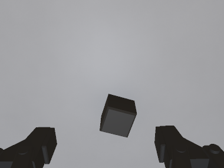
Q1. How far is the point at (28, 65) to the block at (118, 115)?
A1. 3.3 inches

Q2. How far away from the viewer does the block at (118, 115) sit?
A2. 6.3 inches

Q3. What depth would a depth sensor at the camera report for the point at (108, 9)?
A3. 5.9 inches

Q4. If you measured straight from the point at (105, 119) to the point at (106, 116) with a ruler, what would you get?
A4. 0.1 inches

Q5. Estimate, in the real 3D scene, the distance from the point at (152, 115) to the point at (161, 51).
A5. 2.4 inches

